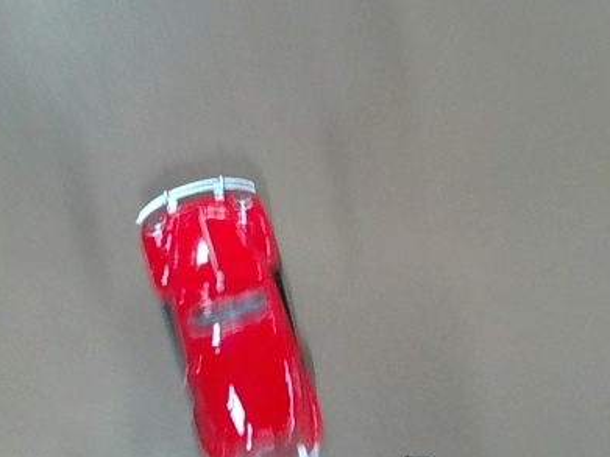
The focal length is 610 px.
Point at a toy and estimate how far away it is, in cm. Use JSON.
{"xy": [209, 248], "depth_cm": 21.0}
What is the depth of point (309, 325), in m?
0.238
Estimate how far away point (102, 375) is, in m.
0.228
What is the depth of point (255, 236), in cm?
21.8
